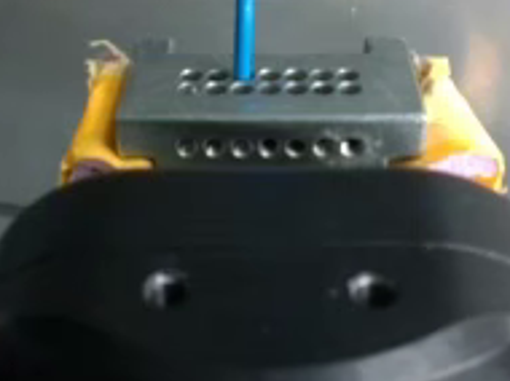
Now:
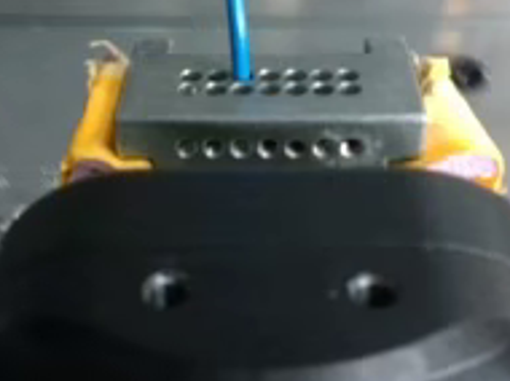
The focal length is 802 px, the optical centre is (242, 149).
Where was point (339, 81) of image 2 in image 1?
on the gripper
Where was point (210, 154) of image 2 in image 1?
moved
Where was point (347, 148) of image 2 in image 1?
moved
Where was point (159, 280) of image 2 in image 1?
on the gripper
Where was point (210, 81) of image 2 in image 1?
on the gripper
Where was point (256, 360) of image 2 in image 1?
on the gripper
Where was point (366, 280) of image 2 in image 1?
on the gripper
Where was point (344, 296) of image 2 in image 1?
on the gripper
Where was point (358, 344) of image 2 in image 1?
on the gripper
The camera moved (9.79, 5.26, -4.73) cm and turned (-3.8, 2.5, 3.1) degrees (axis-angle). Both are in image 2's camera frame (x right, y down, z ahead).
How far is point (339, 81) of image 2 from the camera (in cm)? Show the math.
In image 1: it moves with the camera, so can't triangulate
Depth ~ 12.0 cm
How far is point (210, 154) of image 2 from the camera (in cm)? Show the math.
In image 1: it moved, so can't triangulate
Depth ~ 11.7 cm
